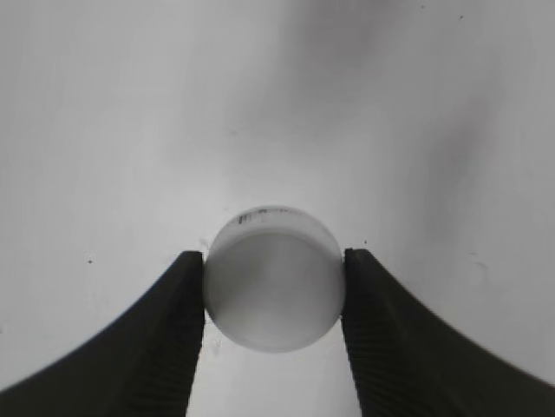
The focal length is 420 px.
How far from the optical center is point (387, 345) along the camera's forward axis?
8.0 cm

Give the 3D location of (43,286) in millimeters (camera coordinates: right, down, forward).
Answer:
(-129, 51, 235)

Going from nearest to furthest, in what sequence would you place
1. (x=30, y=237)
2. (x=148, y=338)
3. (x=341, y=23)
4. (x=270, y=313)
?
1. (x=148, y=338)
2. (x=270, y=313)
3. (x=341, y=23)
4. (x=30, y=237)

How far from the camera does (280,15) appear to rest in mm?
206

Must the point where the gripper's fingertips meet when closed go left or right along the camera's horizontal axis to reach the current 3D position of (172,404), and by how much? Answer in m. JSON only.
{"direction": "left", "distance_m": 0.021}

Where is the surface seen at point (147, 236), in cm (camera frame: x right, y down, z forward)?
(-7.1, 2.4, 22.9)

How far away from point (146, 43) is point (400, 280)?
7.02 inches

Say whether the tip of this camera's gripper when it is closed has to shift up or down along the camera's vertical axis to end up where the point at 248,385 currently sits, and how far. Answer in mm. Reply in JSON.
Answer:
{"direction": "down", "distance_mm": 83}

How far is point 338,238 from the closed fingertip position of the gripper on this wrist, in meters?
0.109

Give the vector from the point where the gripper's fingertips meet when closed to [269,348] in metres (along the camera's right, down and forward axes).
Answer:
(-0.002, 0.019, 0.000)

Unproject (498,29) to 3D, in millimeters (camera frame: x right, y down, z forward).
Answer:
(104, -77, 203)

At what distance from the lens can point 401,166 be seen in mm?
217

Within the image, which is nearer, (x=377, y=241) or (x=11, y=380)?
(x=377, y=241)

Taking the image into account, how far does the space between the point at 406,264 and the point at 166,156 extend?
13.8 cm

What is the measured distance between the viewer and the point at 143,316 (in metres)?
0.084

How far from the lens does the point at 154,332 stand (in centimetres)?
7.9

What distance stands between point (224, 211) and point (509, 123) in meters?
0.149

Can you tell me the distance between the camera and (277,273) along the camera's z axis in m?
0.116

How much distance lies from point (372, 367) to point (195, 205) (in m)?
0.150

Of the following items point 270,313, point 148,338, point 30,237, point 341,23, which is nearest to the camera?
point 148,338

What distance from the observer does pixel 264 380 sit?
24.2 cm

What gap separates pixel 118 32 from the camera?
0.211 m

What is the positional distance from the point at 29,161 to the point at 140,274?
82 millimetres

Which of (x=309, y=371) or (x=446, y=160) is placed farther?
(x=309, y=371)

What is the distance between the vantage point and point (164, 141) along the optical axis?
8.63 inches

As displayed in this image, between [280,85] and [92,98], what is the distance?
0.095 metres

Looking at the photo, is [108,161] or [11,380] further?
[11,380]
